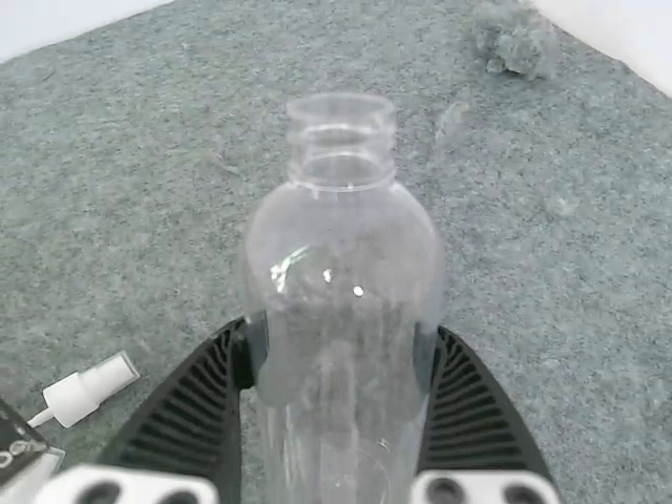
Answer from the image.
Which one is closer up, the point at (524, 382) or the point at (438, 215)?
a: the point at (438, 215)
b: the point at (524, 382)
b
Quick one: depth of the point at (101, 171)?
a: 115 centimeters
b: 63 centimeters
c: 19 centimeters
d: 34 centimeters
d
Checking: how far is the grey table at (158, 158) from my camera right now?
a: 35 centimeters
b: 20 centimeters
a
